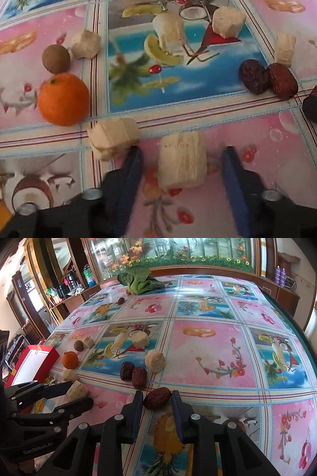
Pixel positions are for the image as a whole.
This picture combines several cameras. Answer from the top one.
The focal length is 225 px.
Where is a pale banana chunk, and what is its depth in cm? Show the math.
Location: (182, 165)
Opposite edges: (179, 132), (184, 188)
Span in the image = sqrt((184 - 179)^2 + (188 - 132)^2) = 56 px
Real span ≈ 2.8 cm
Distance = focal length * real span / span in the image = 225 * 2.8 / 56 = 11.2 cm
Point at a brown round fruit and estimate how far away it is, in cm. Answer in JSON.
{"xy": [56, 59], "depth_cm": 14.7}
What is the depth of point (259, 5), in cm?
21.2
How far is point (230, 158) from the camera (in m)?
0.106
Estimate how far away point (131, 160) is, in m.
0.104
